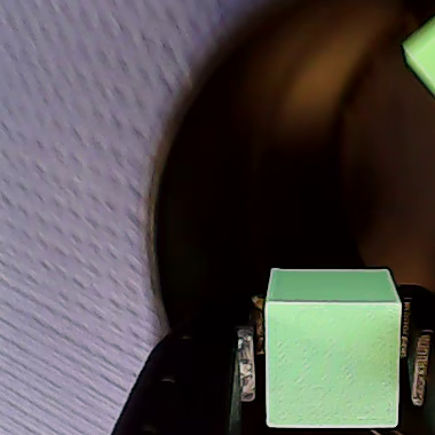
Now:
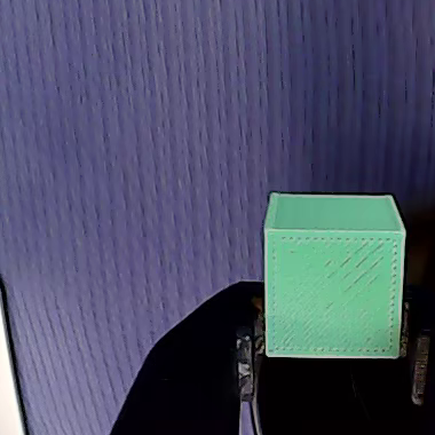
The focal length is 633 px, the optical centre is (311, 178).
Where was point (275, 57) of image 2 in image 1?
out of view
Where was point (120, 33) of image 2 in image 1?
out of view
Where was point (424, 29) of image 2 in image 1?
out of view
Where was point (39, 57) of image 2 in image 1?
out of view
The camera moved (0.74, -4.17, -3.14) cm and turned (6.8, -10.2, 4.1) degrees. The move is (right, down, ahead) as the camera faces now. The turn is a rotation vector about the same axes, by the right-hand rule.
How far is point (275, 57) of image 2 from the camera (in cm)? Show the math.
Same point in image 1: out of view, so can't triangulate
Depth by eye ≈ 20.3 cm
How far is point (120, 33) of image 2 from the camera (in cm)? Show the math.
Same point in image 1: out of view, so can't triangulate
Depth by eye ≈ 21.9 cm
